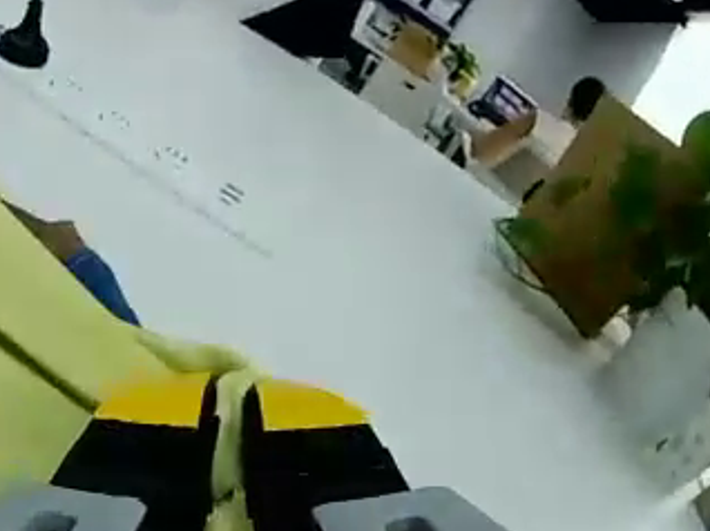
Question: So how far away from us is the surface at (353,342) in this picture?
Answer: 241 millimetres.

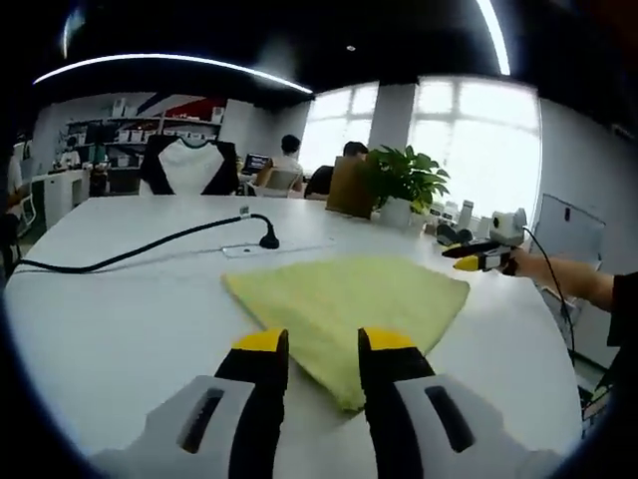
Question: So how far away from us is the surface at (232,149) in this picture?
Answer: 876 millimetres.

